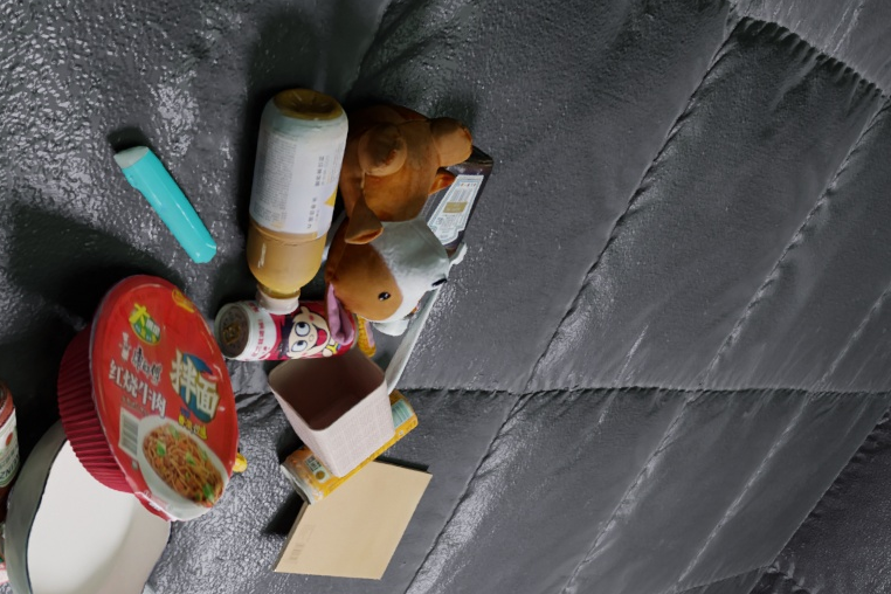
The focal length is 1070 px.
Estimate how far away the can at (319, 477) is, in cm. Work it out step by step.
Edges: (293, 486), (412, 406)
True size: about 15.1 cm
Size in pixels = sqrt((412 - 293)^2 + (486 - 406)^2) = 143 px
Distance = focal length * true size / size in pixels = 1070 * 15.1 / 143 = 113.0 cm
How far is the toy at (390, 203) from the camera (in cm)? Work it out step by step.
Edges: (414, 111), (379, 328)
True size: about 18.5 cm
Size in pixels = sqrt((414 - 379)^2 + (328 - 111)^2) = 220 px
Distance = focal length * true size / size in pixels = 1070 * 18.5 / 220 = 90.0 cm
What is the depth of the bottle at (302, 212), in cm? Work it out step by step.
Edges: (312, 90), (271, 308)
True size: about 18.0 cm
Size in pixels = sqrt((312 - 271)^2 + (308 - 90)^2) = 222 px
Distance = focal length * true size / size in pixels = 1070 * 18.0 / 222 = 86.8 cm
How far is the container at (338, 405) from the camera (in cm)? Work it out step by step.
Edges: (283, 361), (355, 467)
True size: about 12.6 cm
Size in pixels = sqrt((355 - 283)^2 + (467 - 361)^2) = 128 px
Distance = focal length * true size / size in pixels = 1070 * 12.6 / 128 = 105.3 cm
